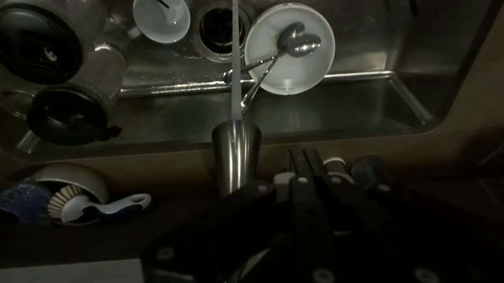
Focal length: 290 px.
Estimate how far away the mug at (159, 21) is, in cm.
51.6
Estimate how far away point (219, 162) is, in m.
0.279
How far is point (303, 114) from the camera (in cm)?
58.0
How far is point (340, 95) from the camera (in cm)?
60.8
